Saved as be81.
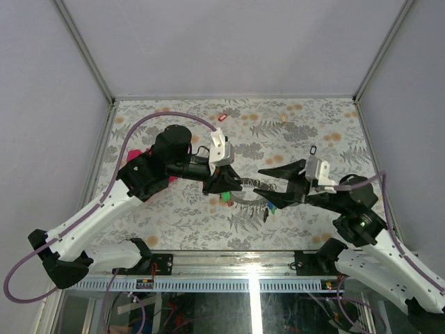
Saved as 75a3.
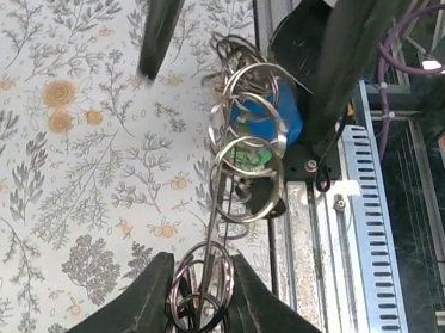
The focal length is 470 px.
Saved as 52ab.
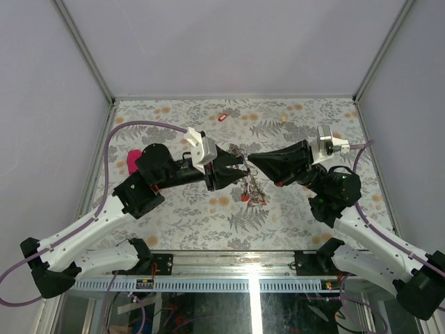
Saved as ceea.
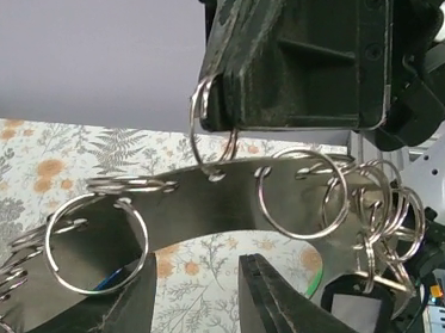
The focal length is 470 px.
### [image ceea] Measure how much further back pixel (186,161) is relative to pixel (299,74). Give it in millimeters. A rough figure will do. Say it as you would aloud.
six hundred thirteen millimetres

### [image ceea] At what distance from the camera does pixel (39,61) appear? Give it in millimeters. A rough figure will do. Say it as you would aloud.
eight hundred thirty-five millimetres

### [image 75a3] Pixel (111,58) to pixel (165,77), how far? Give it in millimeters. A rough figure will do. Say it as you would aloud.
seventy-three millimetres

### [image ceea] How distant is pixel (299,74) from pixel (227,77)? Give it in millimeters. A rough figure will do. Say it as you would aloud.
fifty-one millimetres

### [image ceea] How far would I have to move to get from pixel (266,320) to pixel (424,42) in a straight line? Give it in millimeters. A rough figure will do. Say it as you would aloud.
two hundred thirty-five millimetres

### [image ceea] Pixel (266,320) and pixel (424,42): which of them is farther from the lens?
pixel (424,42)

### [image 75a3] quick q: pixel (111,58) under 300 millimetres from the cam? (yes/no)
no

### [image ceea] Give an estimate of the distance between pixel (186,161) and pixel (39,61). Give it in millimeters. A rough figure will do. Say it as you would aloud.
three hundred thirty-four millimetres

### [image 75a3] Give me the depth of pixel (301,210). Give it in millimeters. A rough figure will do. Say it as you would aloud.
five hundred twelve millimetres

